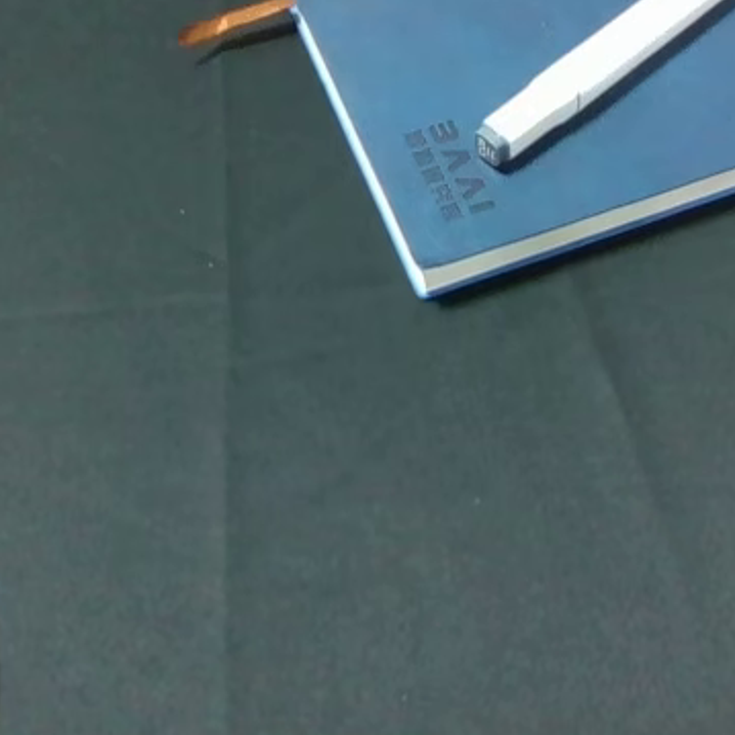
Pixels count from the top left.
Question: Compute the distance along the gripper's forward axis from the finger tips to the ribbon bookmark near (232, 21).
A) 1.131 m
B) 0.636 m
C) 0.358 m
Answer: C)

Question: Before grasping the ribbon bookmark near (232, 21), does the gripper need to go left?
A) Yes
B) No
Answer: A)

